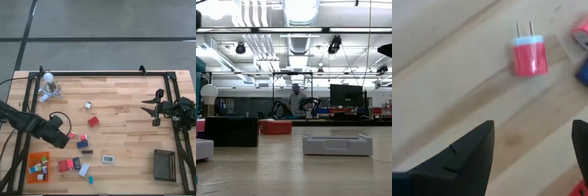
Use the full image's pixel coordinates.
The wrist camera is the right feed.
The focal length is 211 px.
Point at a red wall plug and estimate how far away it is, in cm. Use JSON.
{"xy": [530, 54], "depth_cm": 18.3}
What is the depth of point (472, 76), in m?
0.20
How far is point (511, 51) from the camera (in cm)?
20.7
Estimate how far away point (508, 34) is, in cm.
20.5
